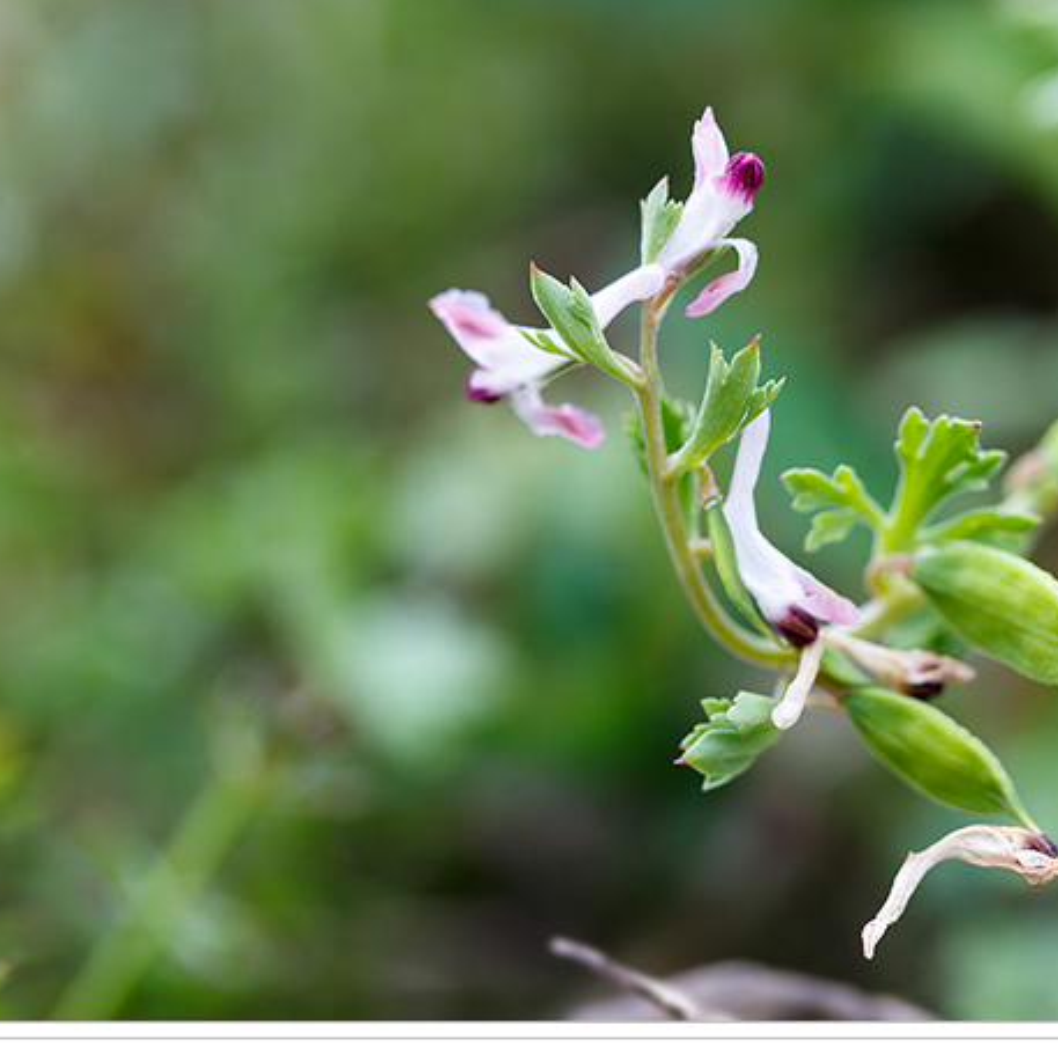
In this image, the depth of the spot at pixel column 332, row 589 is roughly 20.7 centimeters.
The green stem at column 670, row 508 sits 11.3 centimeters from the camera.
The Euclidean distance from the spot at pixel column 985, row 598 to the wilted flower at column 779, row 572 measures 1.1 centimeters.
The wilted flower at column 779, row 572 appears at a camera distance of 11.4 centimeters.
